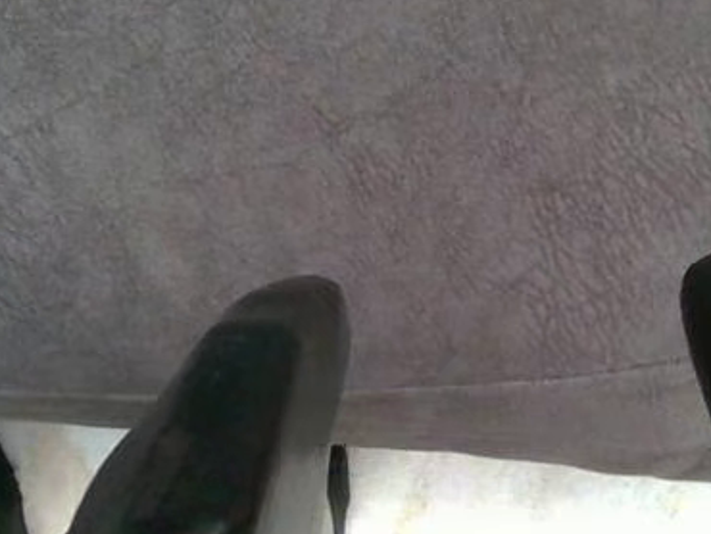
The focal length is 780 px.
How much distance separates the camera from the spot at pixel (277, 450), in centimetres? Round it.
about 6 centimetres
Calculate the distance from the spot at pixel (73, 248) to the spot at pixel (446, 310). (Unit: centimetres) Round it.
about 11 centimetres
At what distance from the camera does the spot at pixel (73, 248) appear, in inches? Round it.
about 9 inches
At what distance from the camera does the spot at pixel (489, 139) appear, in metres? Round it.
about 0.21 metres
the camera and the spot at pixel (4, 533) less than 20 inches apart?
no
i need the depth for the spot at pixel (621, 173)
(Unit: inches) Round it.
about 9 inches
